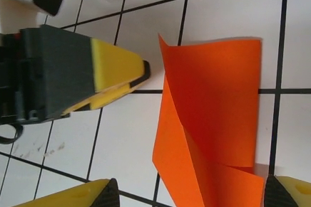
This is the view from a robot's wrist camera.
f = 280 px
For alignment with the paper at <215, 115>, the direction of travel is right.
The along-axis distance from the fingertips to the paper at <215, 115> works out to 12 cm.
